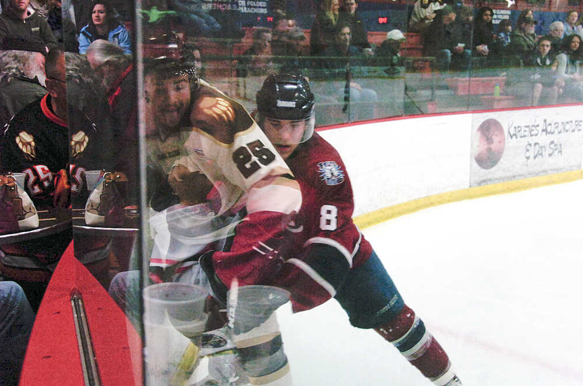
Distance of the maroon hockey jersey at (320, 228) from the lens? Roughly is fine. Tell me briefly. Roughly 3.1 meters from the viewpoint.
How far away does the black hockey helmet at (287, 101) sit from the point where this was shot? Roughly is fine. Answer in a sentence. It's 3.1 meters away.
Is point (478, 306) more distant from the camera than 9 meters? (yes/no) no
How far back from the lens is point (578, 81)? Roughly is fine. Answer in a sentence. Its depth is about 3.9 meters.
